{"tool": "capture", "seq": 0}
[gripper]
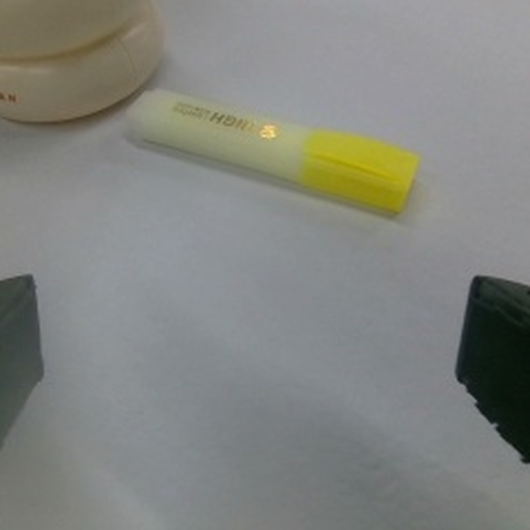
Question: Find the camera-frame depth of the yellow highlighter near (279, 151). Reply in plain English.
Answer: I'd estimate 18.2 cm.

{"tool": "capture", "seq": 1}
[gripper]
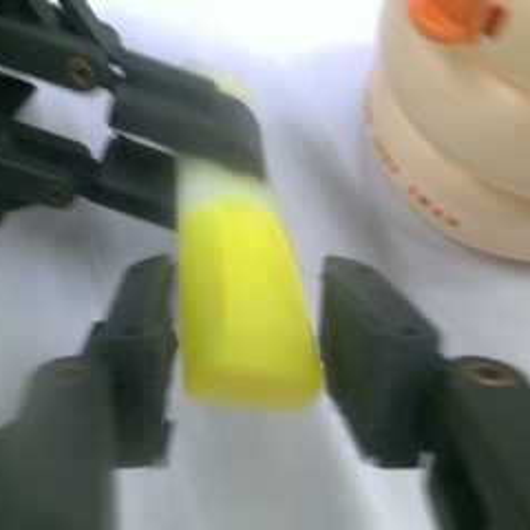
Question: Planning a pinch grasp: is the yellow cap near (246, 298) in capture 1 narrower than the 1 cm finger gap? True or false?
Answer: False.

